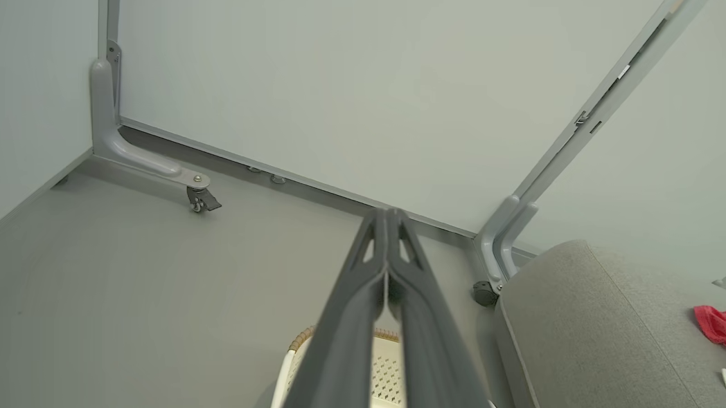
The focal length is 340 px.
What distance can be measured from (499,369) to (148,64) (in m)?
0.952

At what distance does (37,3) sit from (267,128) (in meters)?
0.410

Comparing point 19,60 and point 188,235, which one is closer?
point 19,60

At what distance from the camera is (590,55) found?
673 mm

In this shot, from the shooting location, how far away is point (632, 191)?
2.883ft

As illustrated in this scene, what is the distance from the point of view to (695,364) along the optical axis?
406 millimetres

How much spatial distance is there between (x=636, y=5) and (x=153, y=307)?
3.397 ft

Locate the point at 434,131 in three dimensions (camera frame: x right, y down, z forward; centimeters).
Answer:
(16.3, -16.6, 76.5)

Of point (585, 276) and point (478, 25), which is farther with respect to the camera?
point (478, 25)

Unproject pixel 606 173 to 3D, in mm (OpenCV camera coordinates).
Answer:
(632, -80, 843)

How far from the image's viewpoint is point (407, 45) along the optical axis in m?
0.657

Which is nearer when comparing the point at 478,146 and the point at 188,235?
the point at 188,235

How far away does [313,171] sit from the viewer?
821mm

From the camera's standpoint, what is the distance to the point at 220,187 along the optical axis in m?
0.809

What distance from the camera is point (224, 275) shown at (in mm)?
638

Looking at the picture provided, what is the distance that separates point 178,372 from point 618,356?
0.628m

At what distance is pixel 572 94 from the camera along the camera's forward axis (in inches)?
28.42

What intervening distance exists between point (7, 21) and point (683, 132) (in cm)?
125.5

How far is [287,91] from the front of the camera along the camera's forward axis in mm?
703

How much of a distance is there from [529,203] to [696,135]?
0.434 meters

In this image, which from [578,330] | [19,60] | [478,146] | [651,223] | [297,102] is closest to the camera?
[19,60]

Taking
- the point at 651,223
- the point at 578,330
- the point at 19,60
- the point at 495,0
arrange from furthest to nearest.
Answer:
the point at 651,223
the point at 495,0
the point at 578,330
the point at 19,60

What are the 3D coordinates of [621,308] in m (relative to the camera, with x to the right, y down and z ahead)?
(0.393, 0.160, 0.492)
